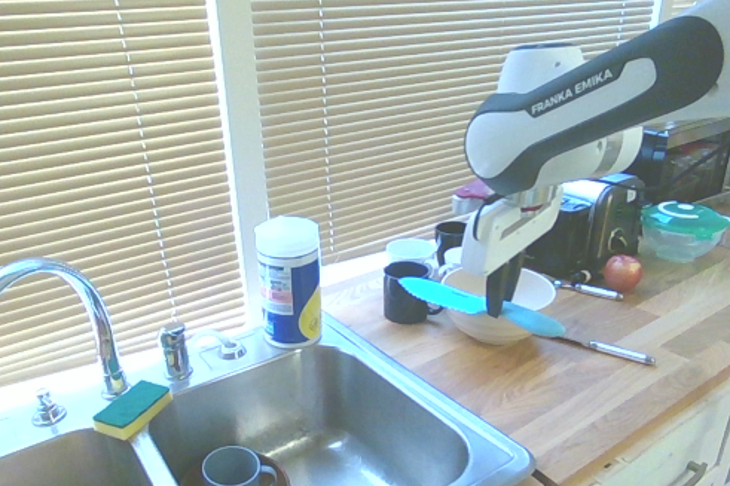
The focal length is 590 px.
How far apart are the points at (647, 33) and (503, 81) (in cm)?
23.0
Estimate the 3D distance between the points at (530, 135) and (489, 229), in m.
0.17
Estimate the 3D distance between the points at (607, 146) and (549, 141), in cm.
10.2
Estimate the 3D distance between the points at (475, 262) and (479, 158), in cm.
15.5
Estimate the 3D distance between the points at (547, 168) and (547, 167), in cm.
0.3
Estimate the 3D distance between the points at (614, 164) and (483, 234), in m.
0.15
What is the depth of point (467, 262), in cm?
69.4
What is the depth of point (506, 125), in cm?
54.1
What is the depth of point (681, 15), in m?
0.41
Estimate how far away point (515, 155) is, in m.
0.54
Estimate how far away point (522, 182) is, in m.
0.55
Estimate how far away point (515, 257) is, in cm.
77.0
